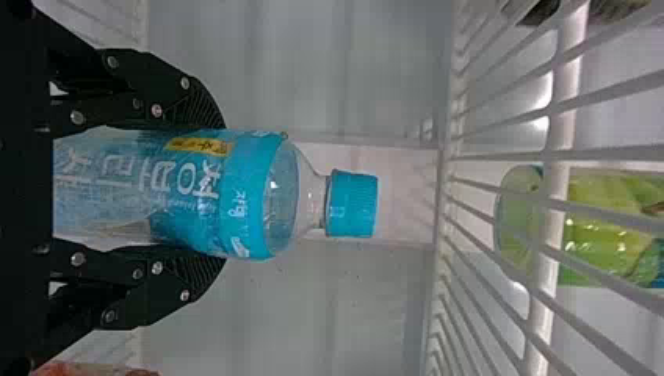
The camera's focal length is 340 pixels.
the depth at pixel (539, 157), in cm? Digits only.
13.1

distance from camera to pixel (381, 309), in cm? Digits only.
32.2

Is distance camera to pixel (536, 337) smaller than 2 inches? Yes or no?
no

